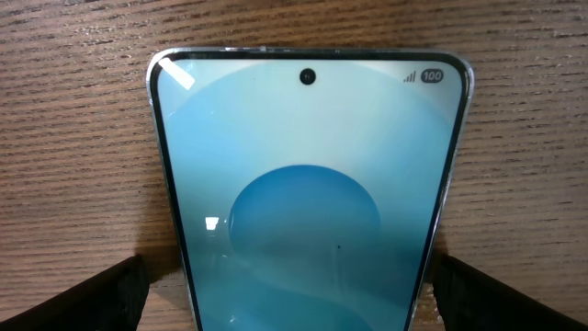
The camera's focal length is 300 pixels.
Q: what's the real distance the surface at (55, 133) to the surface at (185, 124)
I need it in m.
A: 0.038 metres
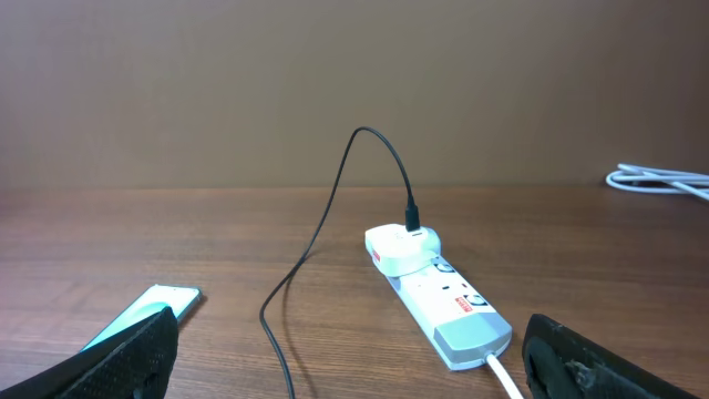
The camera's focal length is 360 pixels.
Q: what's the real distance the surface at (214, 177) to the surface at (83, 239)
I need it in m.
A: 0.231 metres
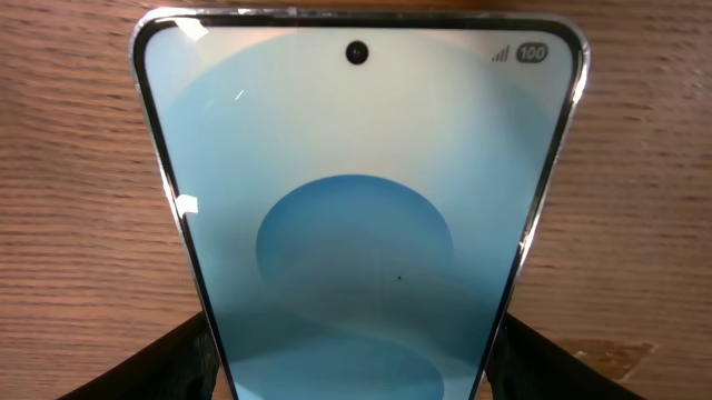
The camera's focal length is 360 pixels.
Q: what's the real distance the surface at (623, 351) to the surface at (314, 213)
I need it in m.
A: 0.099 metres
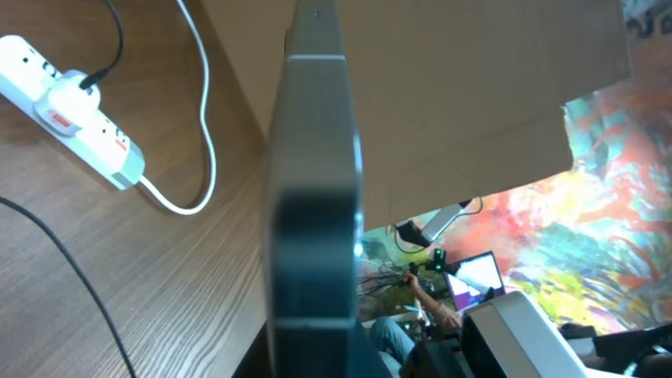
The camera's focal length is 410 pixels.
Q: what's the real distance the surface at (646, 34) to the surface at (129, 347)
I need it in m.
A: 2.672 metres
